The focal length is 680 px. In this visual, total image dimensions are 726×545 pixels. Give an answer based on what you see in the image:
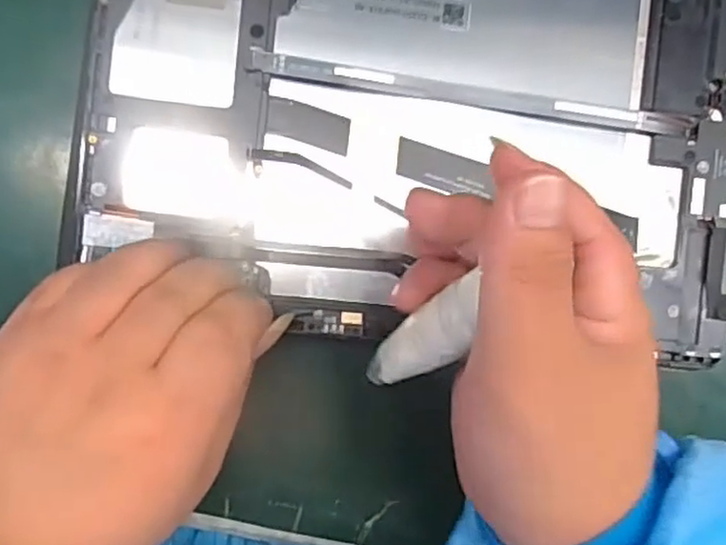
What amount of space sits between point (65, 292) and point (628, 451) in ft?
0.54

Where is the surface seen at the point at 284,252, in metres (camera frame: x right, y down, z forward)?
(-0.028, -0.007, 0.241)

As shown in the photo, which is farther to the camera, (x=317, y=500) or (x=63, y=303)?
(x=317, y=500)

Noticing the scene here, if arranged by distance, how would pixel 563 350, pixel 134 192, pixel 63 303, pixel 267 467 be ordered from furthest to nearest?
pixel 267 467 > pixel 134 192 > pixel 63 303 > pixel 563 350

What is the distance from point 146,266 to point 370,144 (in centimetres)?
9.1

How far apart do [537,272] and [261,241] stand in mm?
107

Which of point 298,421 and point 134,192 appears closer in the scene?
point 134,192

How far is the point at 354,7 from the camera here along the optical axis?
247 mm

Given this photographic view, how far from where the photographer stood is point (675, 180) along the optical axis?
25.5 centimetres

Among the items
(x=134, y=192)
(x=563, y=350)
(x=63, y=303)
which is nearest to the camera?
(x=563, y=350)

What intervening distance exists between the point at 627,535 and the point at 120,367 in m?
0.14

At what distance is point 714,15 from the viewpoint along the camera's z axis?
256 mm

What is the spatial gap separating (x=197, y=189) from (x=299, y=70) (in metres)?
0.06

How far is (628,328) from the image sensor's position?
0.18 metres

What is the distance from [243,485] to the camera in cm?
26.5

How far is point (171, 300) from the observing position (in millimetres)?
198

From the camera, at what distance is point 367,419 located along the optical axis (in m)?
0.28

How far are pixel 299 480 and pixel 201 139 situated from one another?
0.449 feet

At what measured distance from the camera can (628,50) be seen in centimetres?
25.6

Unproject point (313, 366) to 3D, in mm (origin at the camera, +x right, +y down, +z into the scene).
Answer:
(-20, 39, 278)

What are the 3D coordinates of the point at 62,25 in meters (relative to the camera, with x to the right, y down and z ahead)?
(-0.115, -0.094, 0.263)

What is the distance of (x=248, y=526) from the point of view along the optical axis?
0.26 meters

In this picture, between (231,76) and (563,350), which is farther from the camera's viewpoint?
(231,76)
